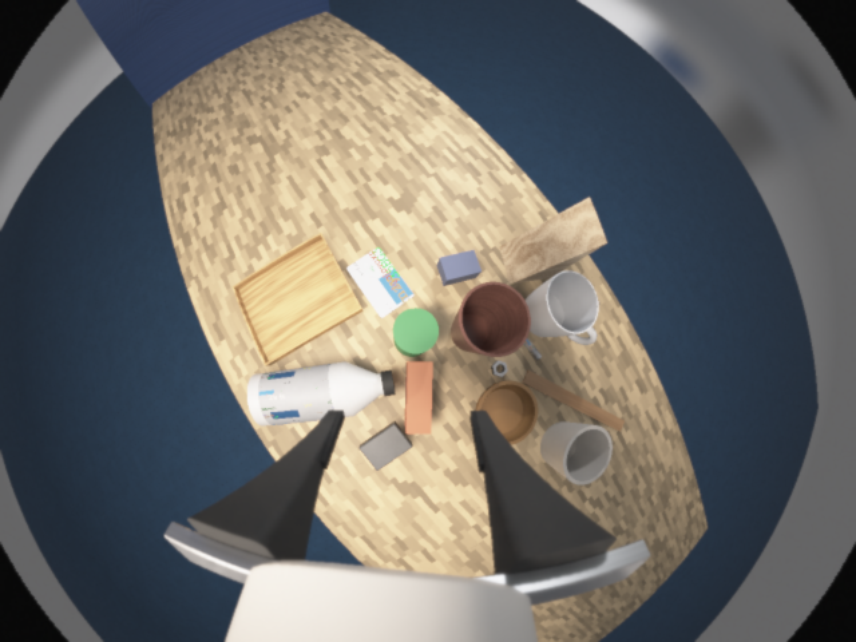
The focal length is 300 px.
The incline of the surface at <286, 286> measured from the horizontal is 0°.
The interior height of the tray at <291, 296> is 1.5 cm.
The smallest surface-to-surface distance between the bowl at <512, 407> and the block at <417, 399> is 5.9 cm.
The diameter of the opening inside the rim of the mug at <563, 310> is 7.5 cm.
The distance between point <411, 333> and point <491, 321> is 12.7 cm.
